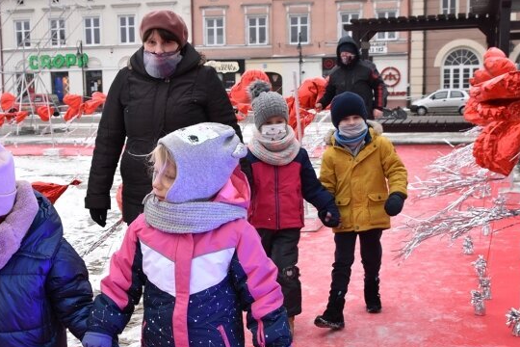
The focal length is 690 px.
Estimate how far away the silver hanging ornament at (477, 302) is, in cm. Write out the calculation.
Edge pixels: (478, 290), (478, 315)
Physical size ≈ 15.9 cm
Apparent size = 315 - 290 = 25 px
Distance = focal length * physical size / apparent size = 690 * 15.9 / 25 = 438.8 cm
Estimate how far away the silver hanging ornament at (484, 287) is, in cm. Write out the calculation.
Edge pixels: (485, 275), (486, 299)
Physical size ≈ 16.1 cm
Apparent size = sqrt((486 - 485)^2 + (299 - 275)^2) = 24 px
Distance = focal length * physical size / apparent size = 690 * 16.1 / 24 = 462.9 cm
